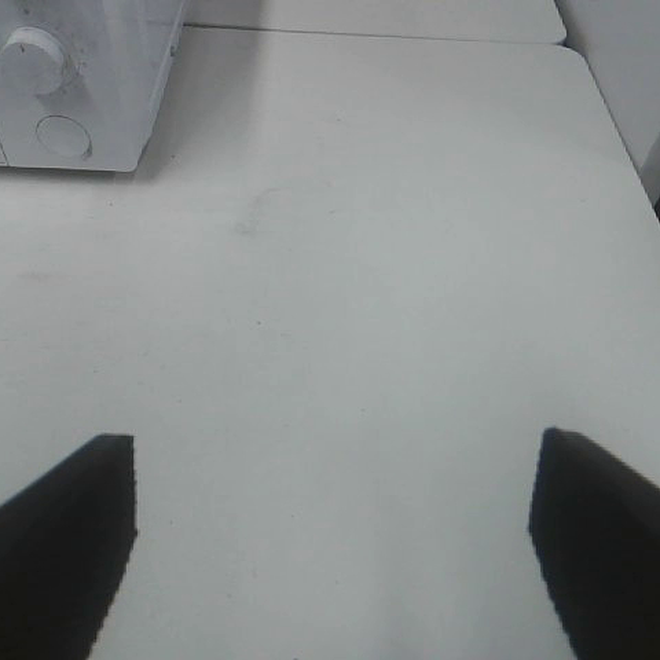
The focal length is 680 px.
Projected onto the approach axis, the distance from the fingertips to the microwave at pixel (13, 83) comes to 38 centimeters.
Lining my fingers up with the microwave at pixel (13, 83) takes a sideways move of 20 centimeters left.
